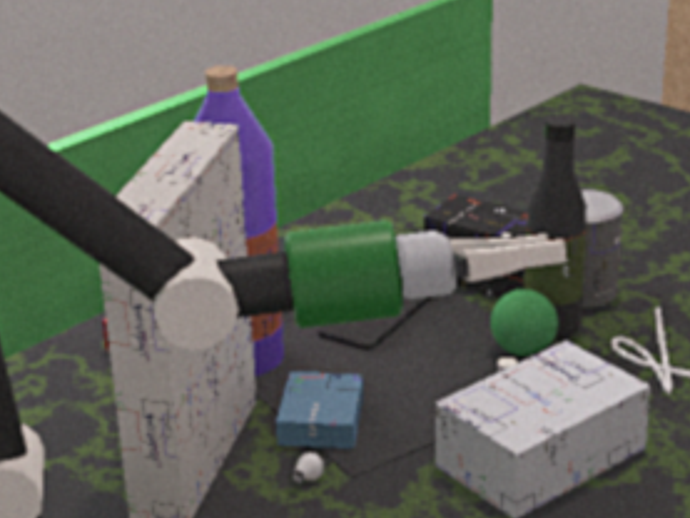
Operator: Where along the depth axis is the ball at 524,322, counting from the camera?
1) 4.73 m
2) 3.17 m
3) 2.13 m
4) 1.43 m
Robot: 4
Operator: distance camera the spot at pixel 33,173
1) 2.07 m
2) 1.39 m
3) 0.63 m
4) 0.93 m
Robot: 4
Operator: From where this photo was taken, how far away is the box at 320,409?
1) 1.34 m
2) 2.13 m
Robot: 1
Operator: What distance separates the spot at pixel 467,427 from the camera?
1) 1.25 m
2) 2.02 m
3) 3.28 m
4) 5.32 m
Robot: 1
Operator: What depth does the camera see the spot at pixel 215,352 at?
1) 2.34 m
2) 1.27 m
3) 0.69 m
Robot: 2
Operator: Next, the distance between the spot at pixel 250,230 and the spot at pixel 546,461.
1) 0.08 m
2) 0.17 m
3) 0.36 m
4) 0.74 m
Robot: 3
Operator: Say the depth of the spot at pixel 168,402.
1) 1.17 m
2) 0.57 m
Robot: 1
Operator: The box at 320,409 is how far from the ball at 524,322?
1) 0.61 m
2) 0.14 m
3) 0.38 m
4) 0.23 m
Robot: 4
